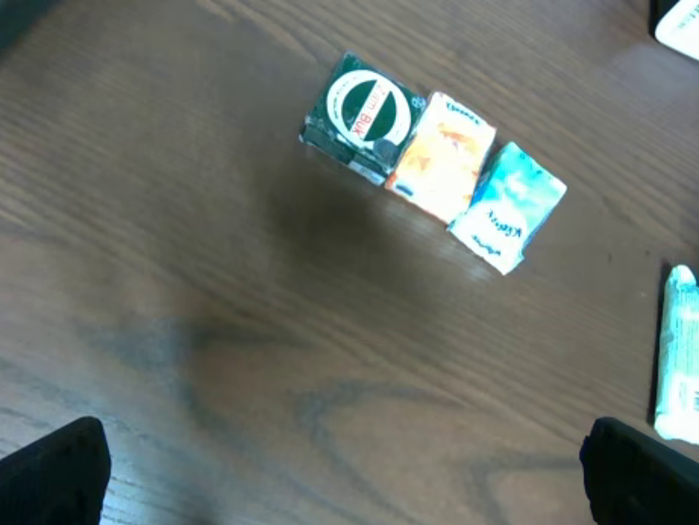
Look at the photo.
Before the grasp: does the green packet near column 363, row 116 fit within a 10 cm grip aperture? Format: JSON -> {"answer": true}
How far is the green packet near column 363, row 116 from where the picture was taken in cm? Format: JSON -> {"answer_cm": 30.6}
